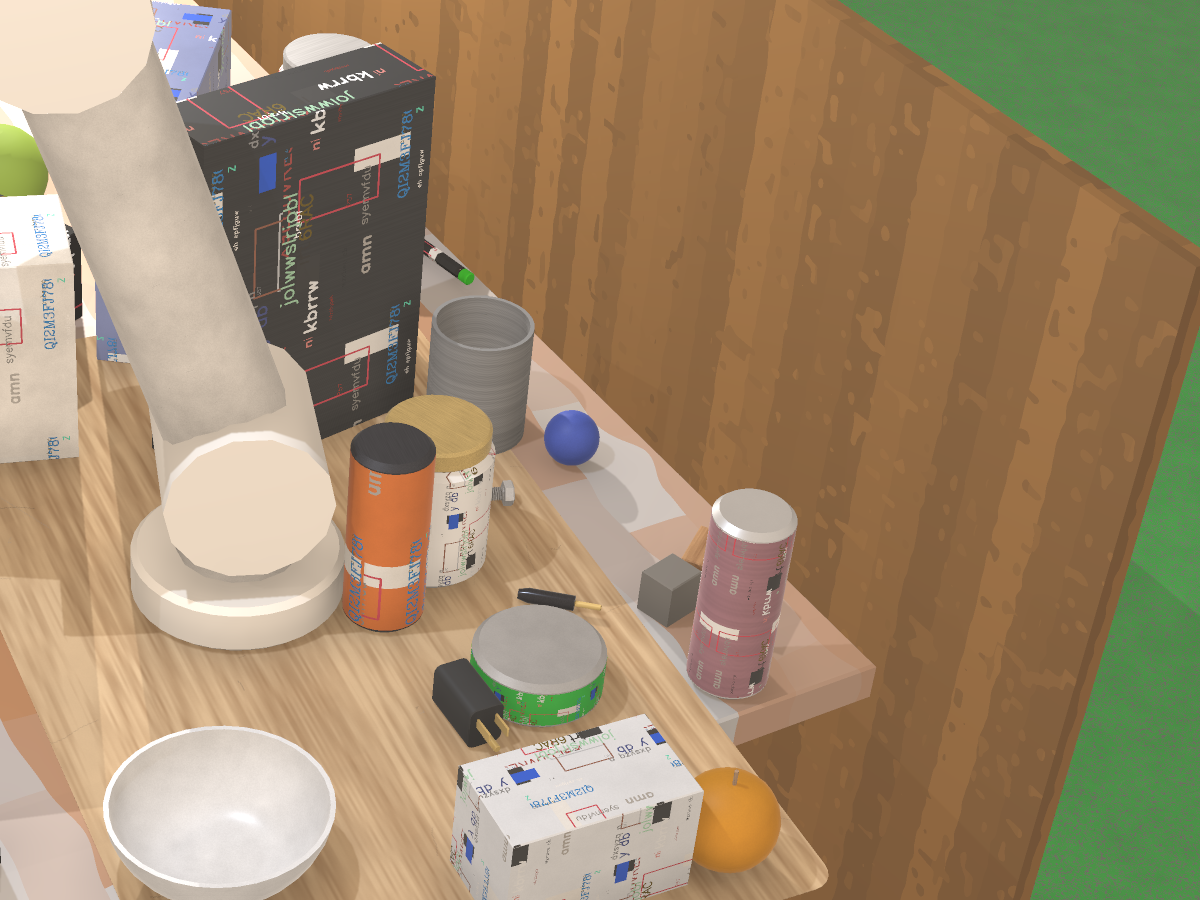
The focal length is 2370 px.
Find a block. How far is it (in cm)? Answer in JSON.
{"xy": [669, 590], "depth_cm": 154.0}
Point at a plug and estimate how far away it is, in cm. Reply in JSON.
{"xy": [469, 704], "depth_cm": 143.0}
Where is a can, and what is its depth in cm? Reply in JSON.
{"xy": [741, 593], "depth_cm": 145.1}
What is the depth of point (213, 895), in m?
1.27
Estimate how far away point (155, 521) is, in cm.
153.6
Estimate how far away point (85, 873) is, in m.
1.33
